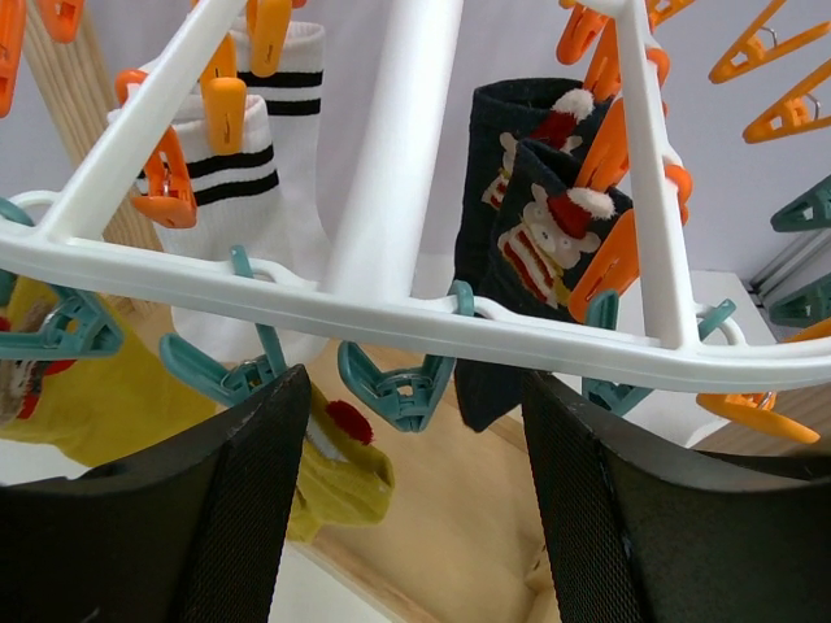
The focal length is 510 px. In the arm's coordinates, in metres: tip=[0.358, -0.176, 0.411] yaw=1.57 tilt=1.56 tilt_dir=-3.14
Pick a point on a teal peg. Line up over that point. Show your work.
Teal peg: pixel (396, 391)
Spot straight below the gripper: (413, 376)
Gap right in the image ~ -0.003 m
Gap up in the image ~ 0.002 m
Image right, in the arm's axes = (cos(yaw), sin(yaw)) = (cos(1.57), sin(1.57)) = (0.001, 1.000)
Image up, in the arm's axes = (-sin(yaw), cos(yaw)) = (-1.000, 0.001)
Move = gap right * image right + gap up * image up = -0.003 * (0.001, 1.000) + 0.002 * (-1.000, 0.001) = (-0.002, -0.003) m
Target = tip + move = (0.358, -0.176) + (-0.002, -0.003) = (0.356, -0.179) m
Distance to move = sqrt((-0.002)**2 + (-0.003)**2) = 0.004 m
Lined up before the move (within 0.02 m)? 0.004 < 0.02, so yes
